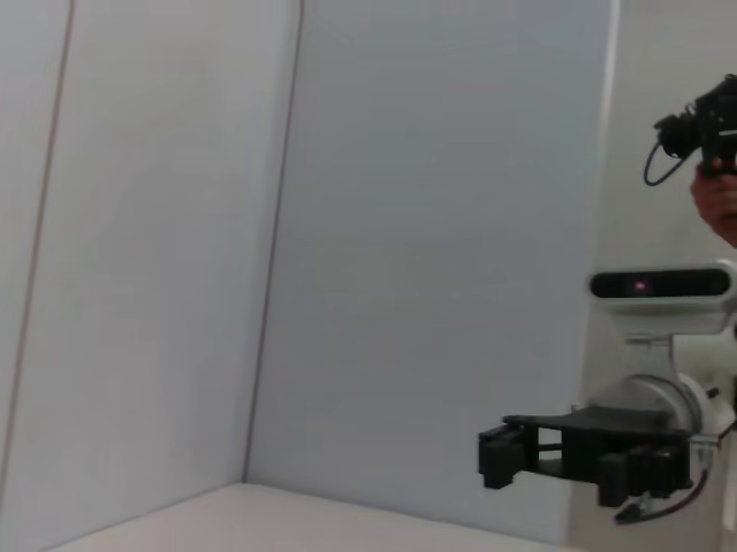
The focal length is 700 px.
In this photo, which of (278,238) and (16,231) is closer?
(16,231)

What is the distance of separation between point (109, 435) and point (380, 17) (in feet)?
1.947

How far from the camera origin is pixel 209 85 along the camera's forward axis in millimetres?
748

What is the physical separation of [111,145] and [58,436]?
251 millimetres

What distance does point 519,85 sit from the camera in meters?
0.822

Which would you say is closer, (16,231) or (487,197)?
(16,231)

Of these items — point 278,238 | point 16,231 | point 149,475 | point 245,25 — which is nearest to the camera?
point 16,231

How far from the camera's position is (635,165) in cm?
155.1

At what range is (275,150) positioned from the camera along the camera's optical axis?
0.910 meters

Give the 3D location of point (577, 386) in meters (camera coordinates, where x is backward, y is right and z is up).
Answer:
(-0.778, 0.239, -0.119)

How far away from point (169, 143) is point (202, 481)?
38.9cm

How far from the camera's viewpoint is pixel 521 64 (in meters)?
0.823

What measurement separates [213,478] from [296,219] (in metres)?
0.340

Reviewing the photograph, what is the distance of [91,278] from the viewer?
60.7 cm

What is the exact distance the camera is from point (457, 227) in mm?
840

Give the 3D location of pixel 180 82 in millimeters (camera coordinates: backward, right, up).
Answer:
(-697, -178, 195)

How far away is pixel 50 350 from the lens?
1.875 ft

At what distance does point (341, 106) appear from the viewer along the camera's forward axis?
90.9 centimetres

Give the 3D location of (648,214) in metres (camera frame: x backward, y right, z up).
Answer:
(-1.532, 0.623, 0.140)

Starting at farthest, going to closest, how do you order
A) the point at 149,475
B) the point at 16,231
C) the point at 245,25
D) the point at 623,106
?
1. the point at 623,106
2. the point at 245,25
3. the point at 149,475
4. the point at 16,231

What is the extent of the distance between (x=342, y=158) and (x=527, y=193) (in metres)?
0.242

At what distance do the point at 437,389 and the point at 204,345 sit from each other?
0.276 m

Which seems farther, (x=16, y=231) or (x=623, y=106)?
(x=623, y=106)
